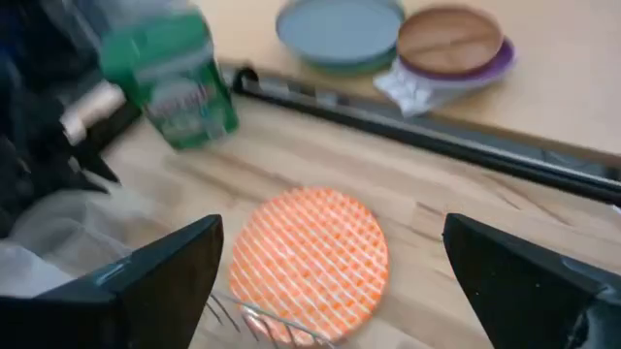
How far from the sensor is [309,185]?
52.7cm

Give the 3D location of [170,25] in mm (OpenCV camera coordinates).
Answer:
(-231, -246, 512)

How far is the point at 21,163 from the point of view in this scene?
0.411 meters

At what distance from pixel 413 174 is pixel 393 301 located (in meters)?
0.206

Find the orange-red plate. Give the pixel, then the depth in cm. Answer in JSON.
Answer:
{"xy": [310, 254], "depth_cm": 44.9}

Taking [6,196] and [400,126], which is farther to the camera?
[400,126]

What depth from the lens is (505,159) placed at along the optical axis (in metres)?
0.483

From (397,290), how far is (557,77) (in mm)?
523

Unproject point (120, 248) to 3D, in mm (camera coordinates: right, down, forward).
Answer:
(-294, 112, 483)

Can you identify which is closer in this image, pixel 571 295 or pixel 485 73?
pixel 571 295

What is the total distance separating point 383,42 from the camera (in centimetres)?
65.4

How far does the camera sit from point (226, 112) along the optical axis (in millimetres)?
591

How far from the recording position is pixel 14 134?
0.406m

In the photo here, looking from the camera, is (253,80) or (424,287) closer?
(424,287)

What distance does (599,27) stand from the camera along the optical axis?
65.5 cm

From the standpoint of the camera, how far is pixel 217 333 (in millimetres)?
409

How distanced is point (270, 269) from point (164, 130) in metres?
0.330

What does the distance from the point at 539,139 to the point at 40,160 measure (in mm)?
758
